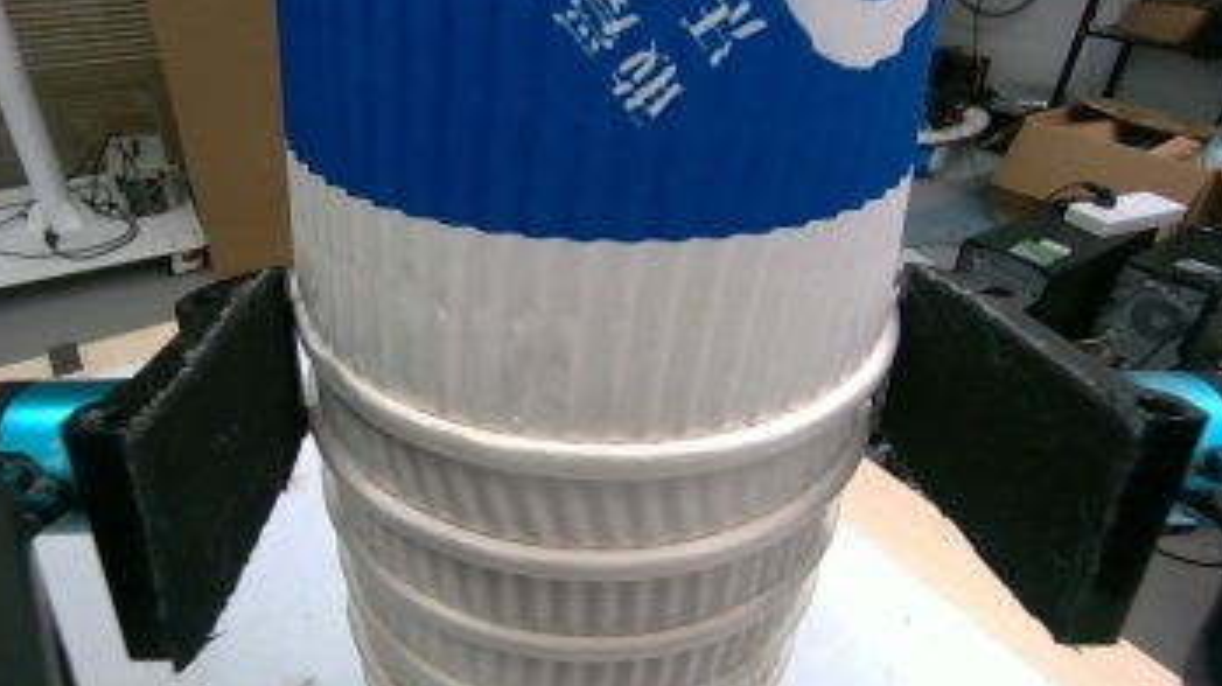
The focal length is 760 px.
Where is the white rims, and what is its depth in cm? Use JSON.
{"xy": [596, 512], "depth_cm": 7.2}
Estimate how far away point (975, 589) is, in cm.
40.0
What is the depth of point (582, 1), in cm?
5.2
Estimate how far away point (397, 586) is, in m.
0.087
